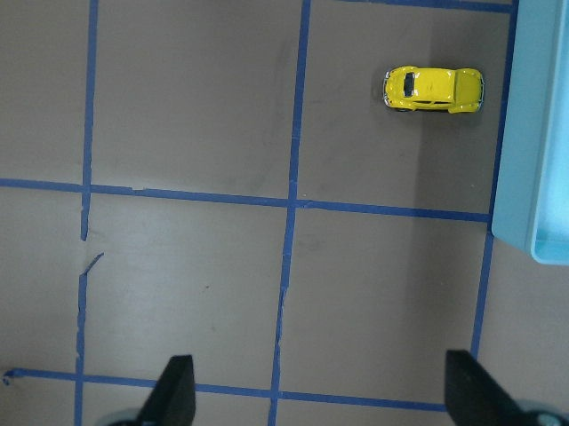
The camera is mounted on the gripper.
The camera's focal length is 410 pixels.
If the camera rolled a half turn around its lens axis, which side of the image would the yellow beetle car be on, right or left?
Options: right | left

left

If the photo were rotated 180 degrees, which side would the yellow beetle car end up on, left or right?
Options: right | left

left

